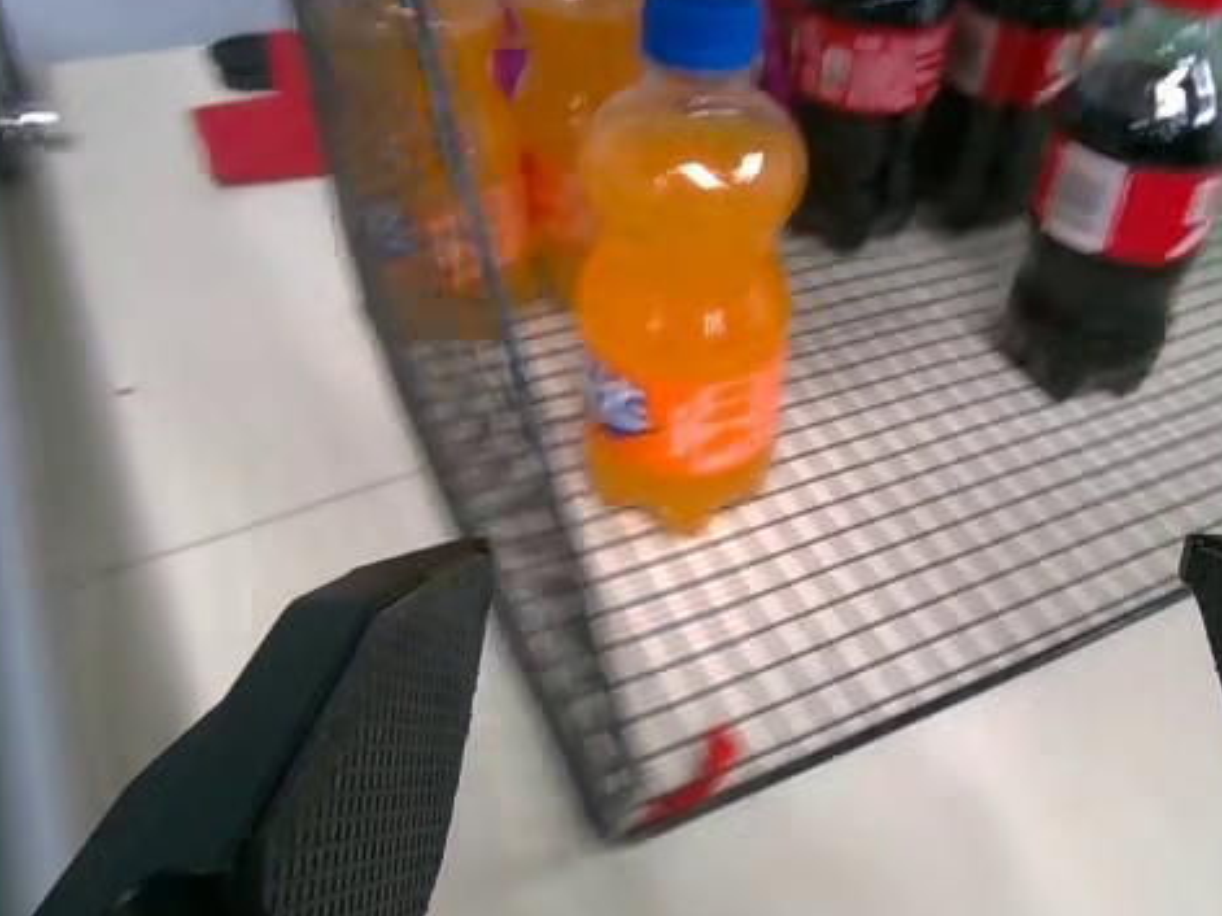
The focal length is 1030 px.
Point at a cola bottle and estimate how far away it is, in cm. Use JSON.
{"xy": [1150, 120], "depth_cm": 30.8}
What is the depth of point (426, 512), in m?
0.321
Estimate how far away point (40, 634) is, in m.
0.199
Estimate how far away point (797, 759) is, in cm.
25.9
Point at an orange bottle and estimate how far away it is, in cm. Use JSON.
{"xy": [694, 164], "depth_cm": 24.1}
